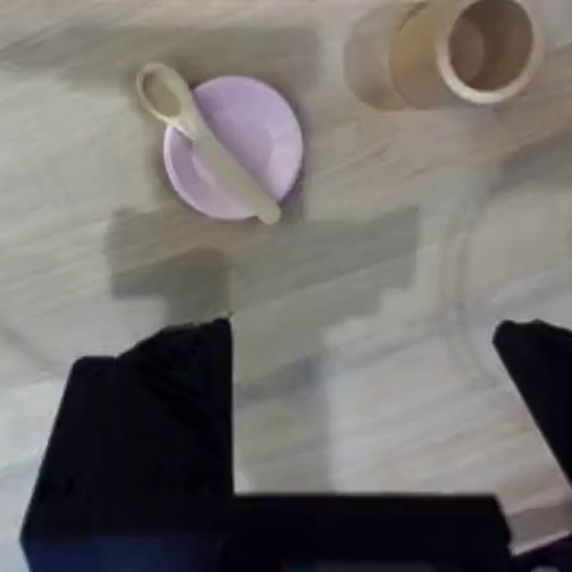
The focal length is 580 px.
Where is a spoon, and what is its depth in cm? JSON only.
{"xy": [166, 96], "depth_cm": 31.1}
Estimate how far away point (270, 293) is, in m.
0.366
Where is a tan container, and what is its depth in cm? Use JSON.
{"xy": [469, 42], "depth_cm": 32.0}
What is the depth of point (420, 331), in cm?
38.7
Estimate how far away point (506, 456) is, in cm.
42.5
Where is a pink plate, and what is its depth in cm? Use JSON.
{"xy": [247, 112], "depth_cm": 32.6}
